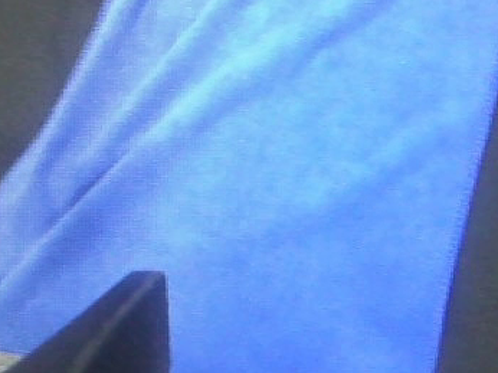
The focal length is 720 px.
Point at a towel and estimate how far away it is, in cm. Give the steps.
Pixel: (262, 134)
Edges: (87, 42), (486, 135)
Apparent size = √((486 − 87)² + (135 − 42)²) = 410 px
True size ≈ 29.5 cm
Distance = focal length × true size / apparent size = 720 × 29.5 / 410 = 51.8 cm
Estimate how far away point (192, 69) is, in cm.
50.6
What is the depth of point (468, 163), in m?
0.451
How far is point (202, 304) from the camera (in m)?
0.458
